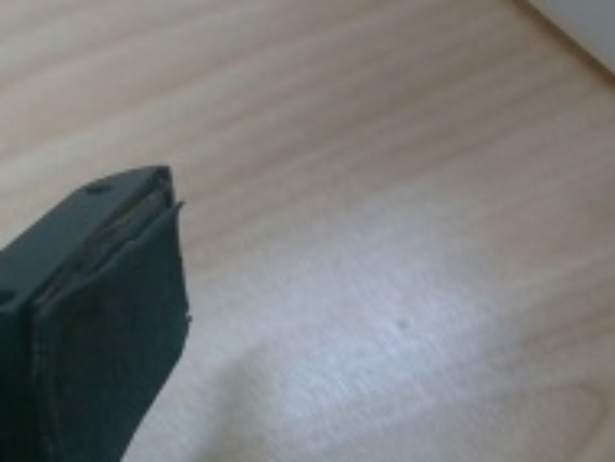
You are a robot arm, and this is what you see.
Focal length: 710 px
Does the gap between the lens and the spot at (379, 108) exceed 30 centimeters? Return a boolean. false
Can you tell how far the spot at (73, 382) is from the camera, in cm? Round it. 8 centimeters
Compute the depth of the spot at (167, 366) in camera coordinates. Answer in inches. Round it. 4 inches
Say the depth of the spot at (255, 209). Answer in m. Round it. 0.15 meters
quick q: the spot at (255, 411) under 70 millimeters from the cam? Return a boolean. false
